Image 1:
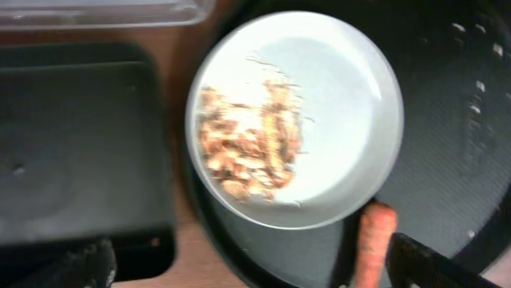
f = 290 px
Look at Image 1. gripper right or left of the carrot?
left
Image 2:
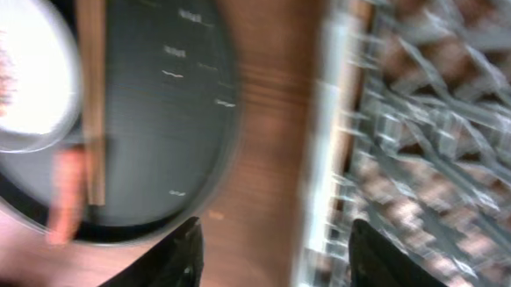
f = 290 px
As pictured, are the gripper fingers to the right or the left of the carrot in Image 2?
right
